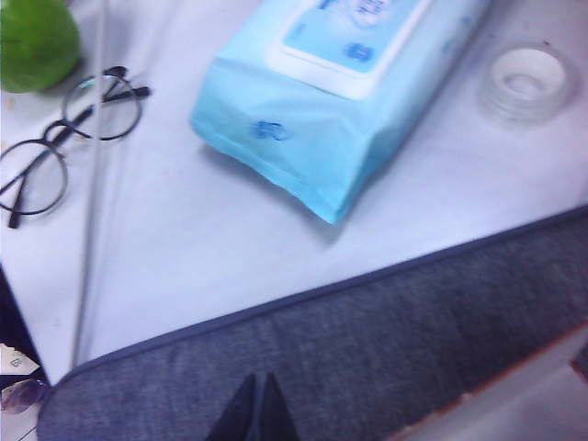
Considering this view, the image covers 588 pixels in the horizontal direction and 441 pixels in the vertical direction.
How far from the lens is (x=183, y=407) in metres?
0.19

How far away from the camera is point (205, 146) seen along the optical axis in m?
0.28

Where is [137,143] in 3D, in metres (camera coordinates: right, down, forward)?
(-0.115, -0.053, 0.297)

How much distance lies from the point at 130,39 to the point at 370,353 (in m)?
0.31

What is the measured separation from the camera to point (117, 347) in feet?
0.79

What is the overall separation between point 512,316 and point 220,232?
0.16 meters

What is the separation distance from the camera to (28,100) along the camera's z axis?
0.34 metres

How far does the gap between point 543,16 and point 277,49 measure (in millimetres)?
170

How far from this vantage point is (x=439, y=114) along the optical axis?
0.25 meters

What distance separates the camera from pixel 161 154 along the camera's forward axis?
0.948ft

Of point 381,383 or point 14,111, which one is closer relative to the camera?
point 381,383

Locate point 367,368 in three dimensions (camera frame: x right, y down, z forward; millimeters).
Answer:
(30, 65, 183)

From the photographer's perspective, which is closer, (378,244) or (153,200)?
(378,244)

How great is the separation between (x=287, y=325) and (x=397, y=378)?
0.177ft

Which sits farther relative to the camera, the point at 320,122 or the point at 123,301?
the point at 123,301

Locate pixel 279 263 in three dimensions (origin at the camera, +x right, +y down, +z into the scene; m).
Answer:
(-0.011, 0.025, 0.239)

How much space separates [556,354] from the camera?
0.551 ft

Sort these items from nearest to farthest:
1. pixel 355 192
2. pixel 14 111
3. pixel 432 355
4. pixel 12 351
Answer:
pixel 432 355 → pixel 355 192 → pixel 12 351 → pixel 14 111

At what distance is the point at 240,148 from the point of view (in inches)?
9.59

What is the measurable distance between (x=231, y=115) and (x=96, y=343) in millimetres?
153

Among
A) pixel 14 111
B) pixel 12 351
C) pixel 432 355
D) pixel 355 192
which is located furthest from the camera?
pixel 14 111

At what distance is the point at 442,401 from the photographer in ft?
0.56

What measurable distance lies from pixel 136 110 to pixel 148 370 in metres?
0.19
